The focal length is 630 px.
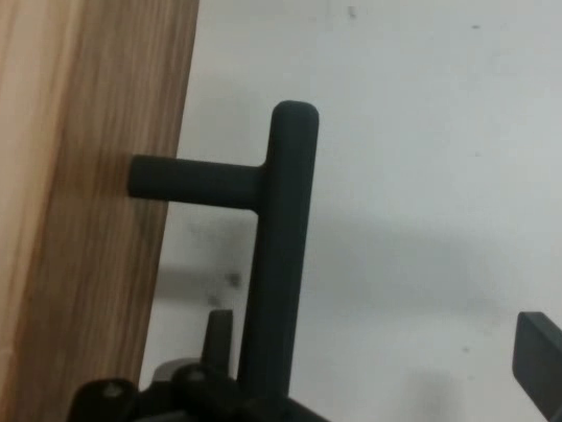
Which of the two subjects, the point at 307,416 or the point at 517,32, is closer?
the point at 307,416

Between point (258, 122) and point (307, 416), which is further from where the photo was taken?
point (258, 122)

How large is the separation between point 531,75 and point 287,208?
157 millimetres

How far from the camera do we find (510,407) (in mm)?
242

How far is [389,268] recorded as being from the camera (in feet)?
0.84

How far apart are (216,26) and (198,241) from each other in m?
0.10

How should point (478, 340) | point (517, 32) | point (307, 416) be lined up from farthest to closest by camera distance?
1. point (517, 32)
2. point (478, 340)
3. point (307, 416)

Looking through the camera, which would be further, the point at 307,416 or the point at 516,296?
the point at 516,296

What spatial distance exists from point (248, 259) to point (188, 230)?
0.03 meters

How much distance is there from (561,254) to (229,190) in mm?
148

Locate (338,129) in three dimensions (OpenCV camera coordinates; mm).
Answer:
(25, -35, 270)

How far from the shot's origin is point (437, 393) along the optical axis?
0.24 m

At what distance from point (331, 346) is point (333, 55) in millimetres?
125

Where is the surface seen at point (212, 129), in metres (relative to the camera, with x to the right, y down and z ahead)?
(-0.030, -0.036, 0.274)

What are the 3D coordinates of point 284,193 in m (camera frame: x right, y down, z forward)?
(0.001, -0.005, 0.169)

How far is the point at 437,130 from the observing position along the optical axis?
26.8 cm

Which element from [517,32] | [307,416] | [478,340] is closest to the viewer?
[307,416]

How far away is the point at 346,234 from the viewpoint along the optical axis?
0.853 feet

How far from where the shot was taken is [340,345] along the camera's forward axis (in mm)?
250

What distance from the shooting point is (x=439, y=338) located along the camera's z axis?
0.25 meters

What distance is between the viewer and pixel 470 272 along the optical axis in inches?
10.02

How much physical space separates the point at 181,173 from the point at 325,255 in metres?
0.10

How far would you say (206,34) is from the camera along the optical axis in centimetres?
28.5
